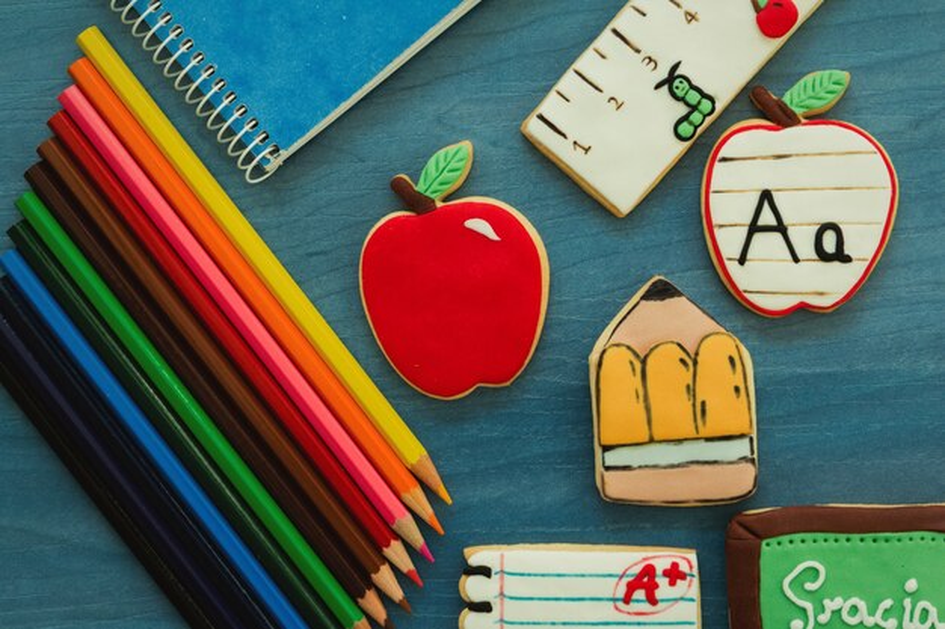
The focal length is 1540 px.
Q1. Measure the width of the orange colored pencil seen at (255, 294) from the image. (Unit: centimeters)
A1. Around 0.7 centimetres.

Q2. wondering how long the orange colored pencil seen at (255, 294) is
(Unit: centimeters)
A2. Around 17.6 centimetres.

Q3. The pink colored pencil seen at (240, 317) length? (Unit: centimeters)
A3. Around 17.4 centimetres.

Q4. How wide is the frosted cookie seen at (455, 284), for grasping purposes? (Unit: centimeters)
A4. Around 5.5 centimetres.

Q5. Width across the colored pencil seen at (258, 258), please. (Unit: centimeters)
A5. Around 0.7 centimetres.

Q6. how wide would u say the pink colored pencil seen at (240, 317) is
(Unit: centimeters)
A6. Around 0.6 centimetres.

